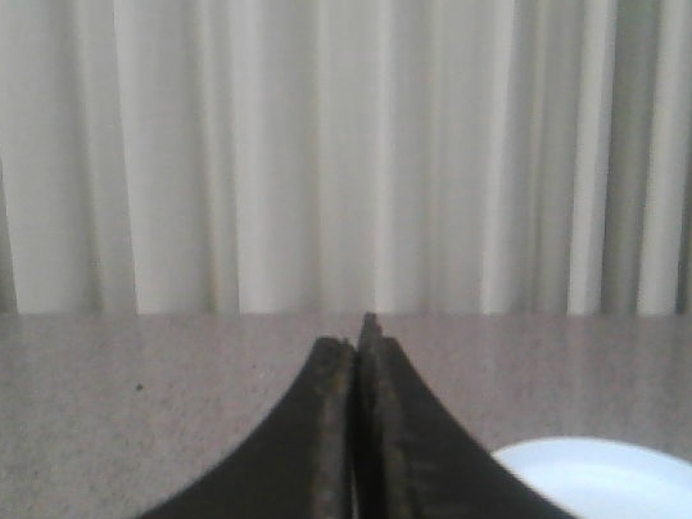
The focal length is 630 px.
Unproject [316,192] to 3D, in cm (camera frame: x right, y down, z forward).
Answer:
(-3.7, -8.5, 78.9)

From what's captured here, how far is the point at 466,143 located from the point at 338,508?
2.370 feet

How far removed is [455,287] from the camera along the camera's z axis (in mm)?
802

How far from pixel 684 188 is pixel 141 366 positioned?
2.142ft

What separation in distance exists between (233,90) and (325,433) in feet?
2.382

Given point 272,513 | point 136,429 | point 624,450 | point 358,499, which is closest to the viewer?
point 272,513

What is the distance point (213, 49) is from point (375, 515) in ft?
2.463

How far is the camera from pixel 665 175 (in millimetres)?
738

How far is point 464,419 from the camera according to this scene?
542 mm

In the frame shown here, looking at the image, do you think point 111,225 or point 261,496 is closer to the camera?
point 261,496

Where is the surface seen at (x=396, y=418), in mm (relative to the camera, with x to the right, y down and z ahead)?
(7, 22, 89)

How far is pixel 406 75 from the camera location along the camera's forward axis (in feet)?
2.402

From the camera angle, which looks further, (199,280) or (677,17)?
(199,280)

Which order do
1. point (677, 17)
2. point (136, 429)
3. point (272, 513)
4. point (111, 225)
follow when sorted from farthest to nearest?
point (111, 225), point (677, 17), point (136, 429), point (272, 513)

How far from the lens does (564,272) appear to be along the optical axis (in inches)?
30.97

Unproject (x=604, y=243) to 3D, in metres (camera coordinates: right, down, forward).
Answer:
(0.317, -0.020, 0.771)

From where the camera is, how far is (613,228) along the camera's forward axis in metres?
0.771

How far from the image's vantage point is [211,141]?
78.7cm

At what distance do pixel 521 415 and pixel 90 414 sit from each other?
14.92 inches

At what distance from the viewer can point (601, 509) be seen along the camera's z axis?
422mm

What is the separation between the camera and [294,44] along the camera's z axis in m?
0.737

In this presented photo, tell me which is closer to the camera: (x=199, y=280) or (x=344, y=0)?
(x=344, y=0)

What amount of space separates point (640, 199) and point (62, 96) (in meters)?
0.716
